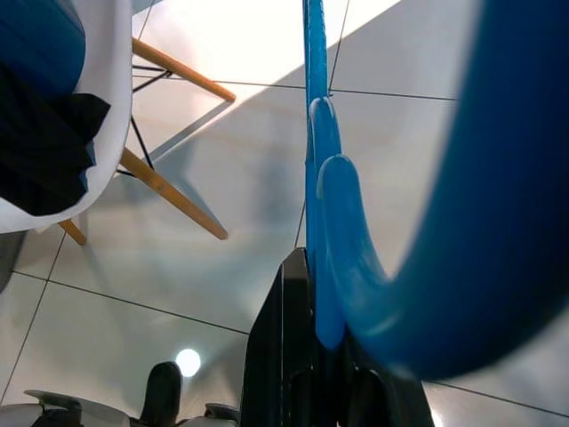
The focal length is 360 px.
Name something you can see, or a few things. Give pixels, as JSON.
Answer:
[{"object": "blue wire", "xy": [326, 268]}]

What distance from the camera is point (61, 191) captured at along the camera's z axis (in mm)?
392

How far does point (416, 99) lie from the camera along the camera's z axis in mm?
751

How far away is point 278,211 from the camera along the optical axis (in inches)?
29.00

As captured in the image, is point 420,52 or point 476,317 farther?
point 420,52

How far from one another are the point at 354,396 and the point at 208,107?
0.845 m

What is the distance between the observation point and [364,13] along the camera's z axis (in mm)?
853

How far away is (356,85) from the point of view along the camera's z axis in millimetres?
793

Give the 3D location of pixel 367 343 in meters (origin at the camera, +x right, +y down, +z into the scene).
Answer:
(0.016, 0.026, 0.070)

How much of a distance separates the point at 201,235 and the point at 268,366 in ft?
2.376

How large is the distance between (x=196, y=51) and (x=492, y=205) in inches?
37.92

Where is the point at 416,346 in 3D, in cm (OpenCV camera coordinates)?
(2.3, 2.5, 6.4)

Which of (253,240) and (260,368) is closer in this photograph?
(260,368)

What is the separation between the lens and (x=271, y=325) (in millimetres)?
70

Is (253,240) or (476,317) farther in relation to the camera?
(253,240)

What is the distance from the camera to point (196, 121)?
2.753 ft

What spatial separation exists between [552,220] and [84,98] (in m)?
0.457

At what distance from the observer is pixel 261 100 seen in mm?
825
